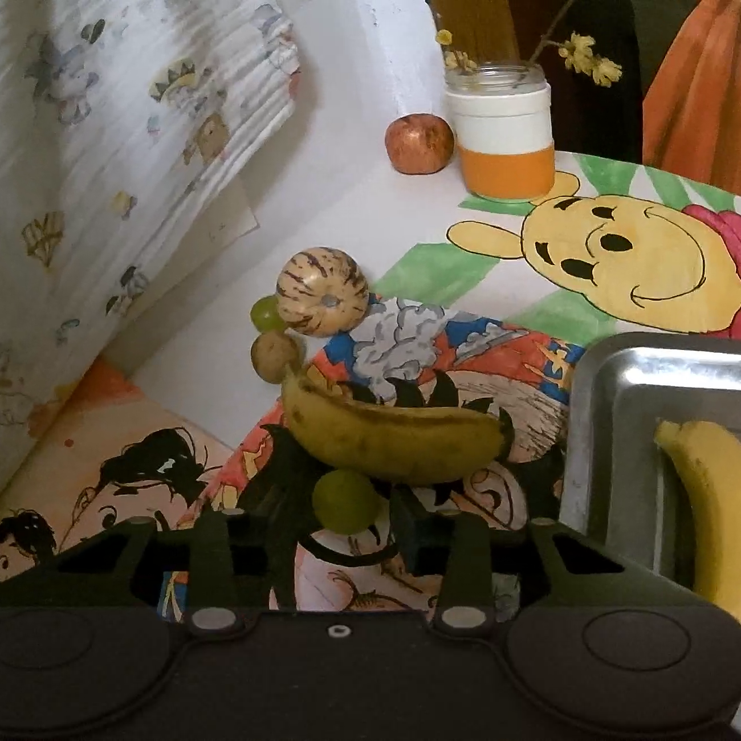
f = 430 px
<question>In the wrist camera image, does the metal tray at (677,365) need to be moved right or left to be at the spotted banana at (392,439)?
(A) right
(B) left</question>
<answer>B</answer>
<question>Pretend the robot grabs the metal tray at (677,365) and brings it to the green grape at (346,503). Does the gripper carry it left or right in the frame?
(A) left
(B) right</question>
<answer>A</answer>
<question>Does the green grape at (346,503) measure less than 0.015 m in width?
(A) No
(B) Yes</question>
<answer>A</answer>
<question>If the robot picked up the green grape at (346,503), which way would it have to carry it in the image to reach the metal tray at (677,365), down or up?
(A) up
(B) down</question>
<answer>A</answer>
